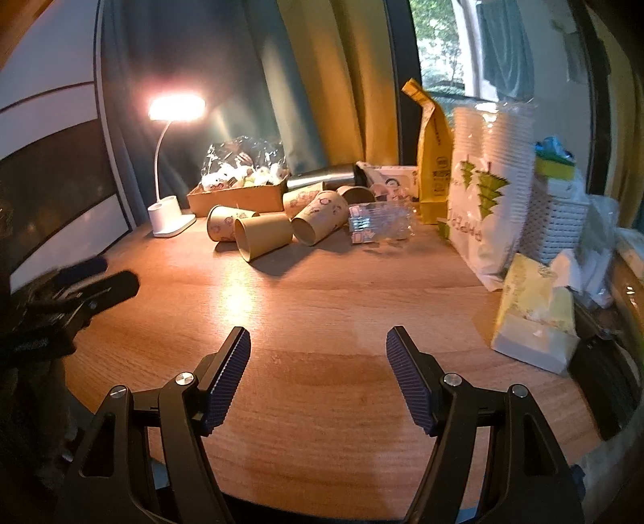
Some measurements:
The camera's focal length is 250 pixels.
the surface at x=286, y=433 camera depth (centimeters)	16.3
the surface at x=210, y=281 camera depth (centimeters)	35.2
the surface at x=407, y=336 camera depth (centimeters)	10.2
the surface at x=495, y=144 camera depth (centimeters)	20.4
